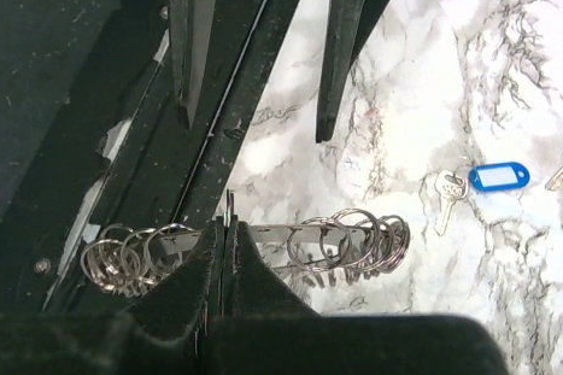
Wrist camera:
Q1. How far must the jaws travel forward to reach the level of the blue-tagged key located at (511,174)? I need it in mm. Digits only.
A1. 157

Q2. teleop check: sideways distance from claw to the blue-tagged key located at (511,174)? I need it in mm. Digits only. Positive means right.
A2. +218

